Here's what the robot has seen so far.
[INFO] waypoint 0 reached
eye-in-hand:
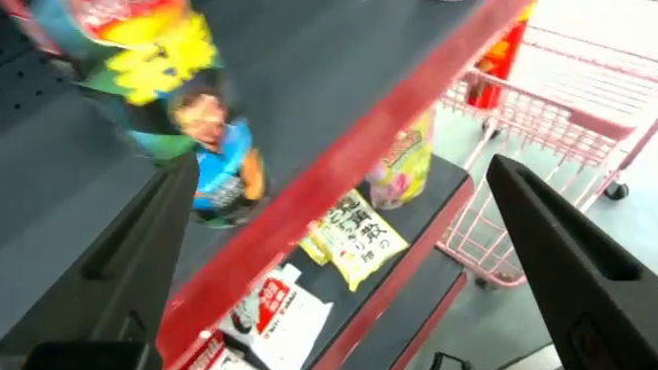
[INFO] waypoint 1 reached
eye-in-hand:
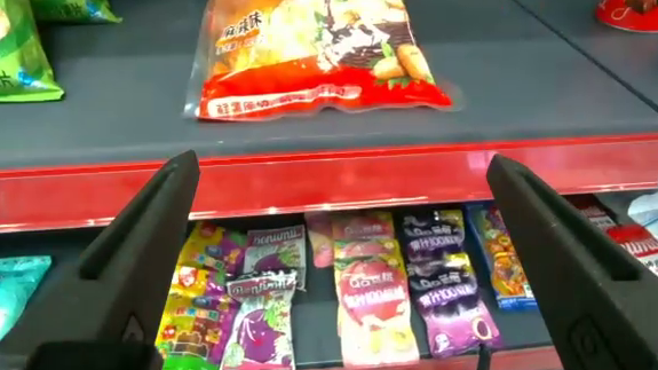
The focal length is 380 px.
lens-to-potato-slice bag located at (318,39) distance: 247 mm
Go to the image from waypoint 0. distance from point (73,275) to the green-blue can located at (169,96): 125 mm
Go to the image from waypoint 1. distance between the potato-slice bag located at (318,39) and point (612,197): 729 mm
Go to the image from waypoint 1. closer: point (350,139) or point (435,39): point (350,139)
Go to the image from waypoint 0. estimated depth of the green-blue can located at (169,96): 182 mm
